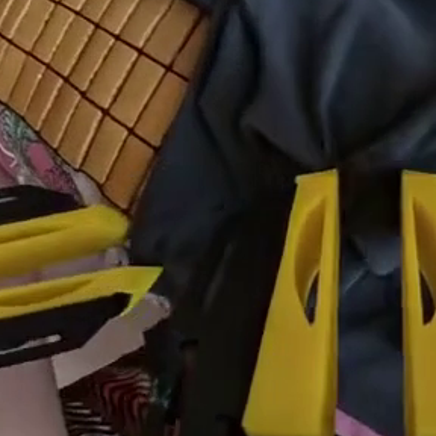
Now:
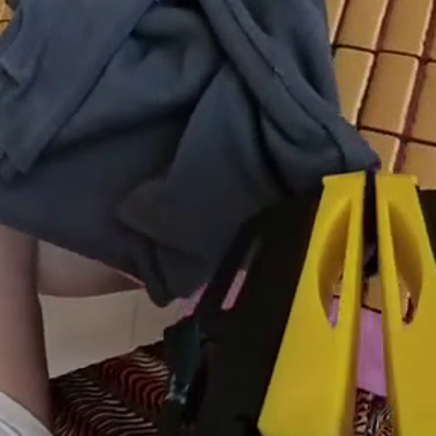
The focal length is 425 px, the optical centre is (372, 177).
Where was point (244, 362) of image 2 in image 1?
on the gripper
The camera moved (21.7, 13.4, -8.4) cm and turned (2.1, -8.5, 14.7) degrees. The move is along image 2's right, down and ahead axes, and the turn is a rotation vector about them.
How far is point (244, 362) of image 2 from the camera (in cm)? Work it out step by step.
Same point in image 1: it moves with the camera, so can't triangulate
Estimated depth ~ 6.8 cm
